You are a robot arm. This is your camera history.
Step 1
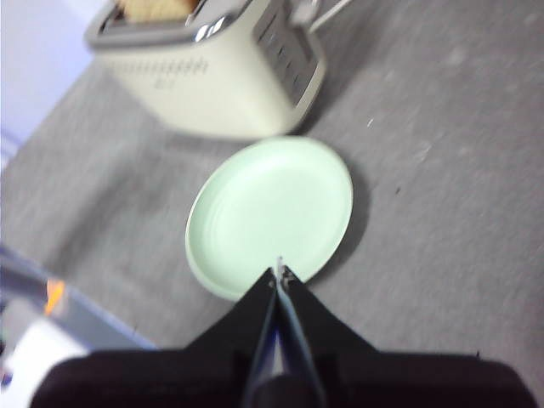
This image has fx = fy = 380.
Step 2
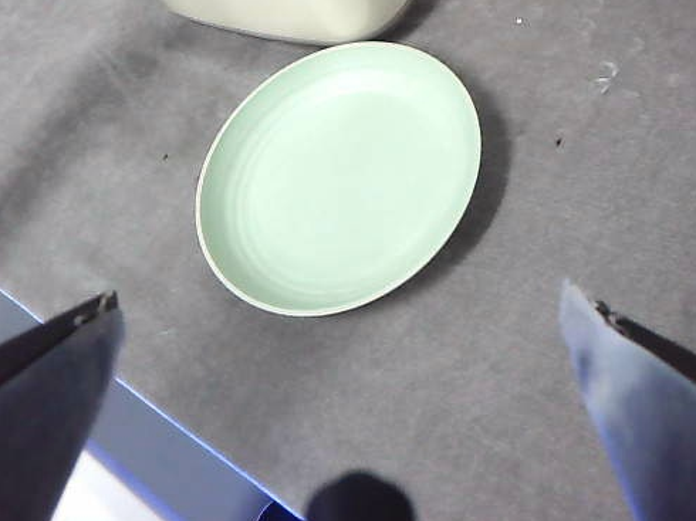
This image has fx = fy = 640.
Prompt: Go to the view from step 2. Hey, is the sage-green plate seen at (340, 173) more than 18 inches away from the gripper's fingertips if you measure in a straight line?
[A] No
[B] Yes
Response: A

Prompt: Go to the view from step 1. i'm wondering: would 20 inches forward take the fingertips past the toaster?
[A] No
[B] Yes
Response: B

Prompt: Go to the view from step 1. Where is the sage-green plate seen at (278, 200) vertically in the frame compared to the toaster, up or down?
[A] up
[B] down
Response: B

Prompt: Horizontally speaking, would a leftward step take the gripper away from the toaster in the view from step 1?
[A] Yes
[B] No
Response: B

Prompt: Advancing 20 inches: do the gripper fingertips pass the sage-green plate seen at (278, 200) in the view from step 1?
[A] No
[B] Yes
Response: B

